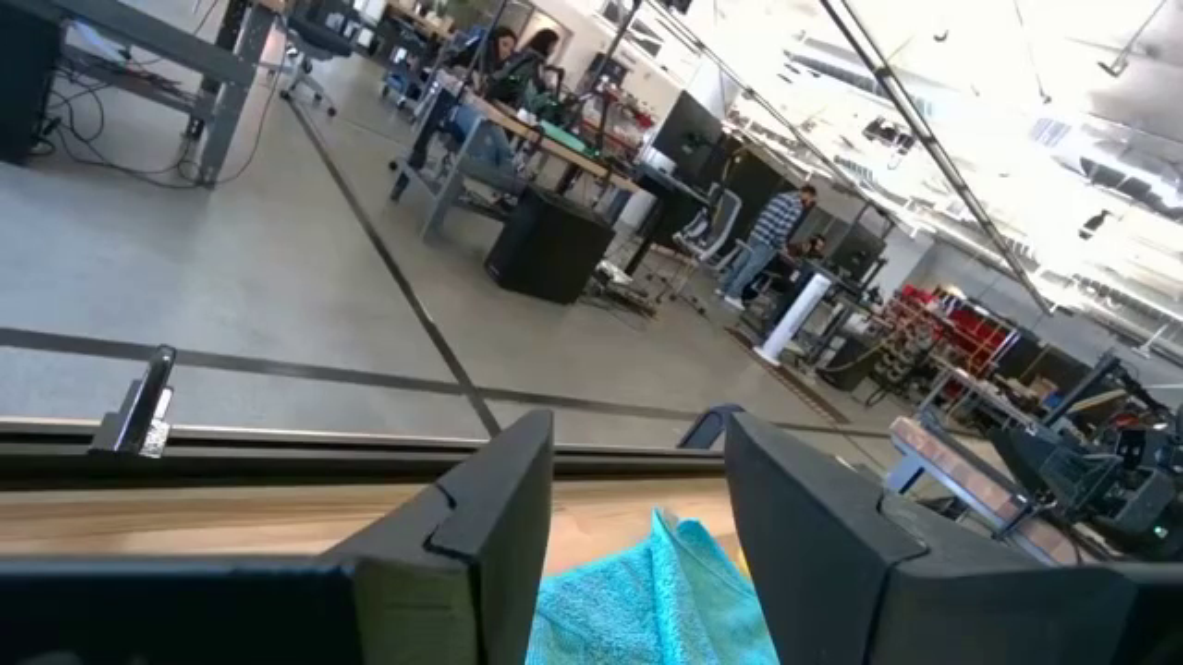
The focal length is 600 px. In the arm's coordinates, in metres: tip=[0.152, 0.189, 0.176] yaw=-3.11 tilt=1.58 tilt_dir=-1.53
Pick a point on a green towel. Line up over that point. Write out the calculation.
Green towel: pixel (655, 606)
Going straight down, the gripper lands: below the picture
Error right in the picture: about 0.138 m
Error up in the picture: about 0.203 m
Picture right, in the arm's axes = (cos(yaw), sin(yaw)) = (cos(-3.11), sin(-3.11)) = (-1.000, -0.032)
Picture up, in the arm's axes = (-sin(yaw), cos(yaw)) = (0.032, -1.000)
Move = error right * picture right + error up * picture up = 0.138 * (-1.000, -0.032) + 0.203 * (0.032, -1.000) = (-0.132, -0.207) m
New position = tip + move = (0.152, 0.189) + (-0.132, -0.207) = (0.020, -0.018) m
Length of the move = sqrt((-0.132)^2 + (-0.207)^2) = 0.246 m
Already lined up (within 0.02 m)? 0.246 >= 0.02, so no
